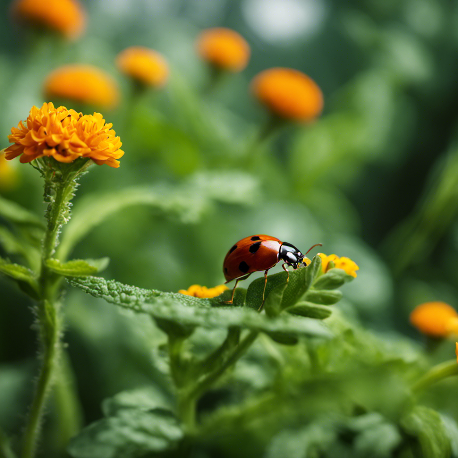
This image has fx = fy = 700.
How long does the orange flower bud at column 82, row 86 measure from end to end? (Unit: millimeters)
Around 11 mm, longest side.
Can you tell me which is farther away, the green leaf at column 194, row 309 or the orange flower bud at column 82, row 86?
The orange flower bud, I'd say.
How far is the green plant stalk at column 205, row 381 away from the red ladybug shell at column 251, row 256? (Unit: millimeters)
That's roughly 13 mm.
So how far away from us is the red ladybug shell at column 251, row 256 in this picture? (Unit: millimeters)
About 65 mm from the camera.
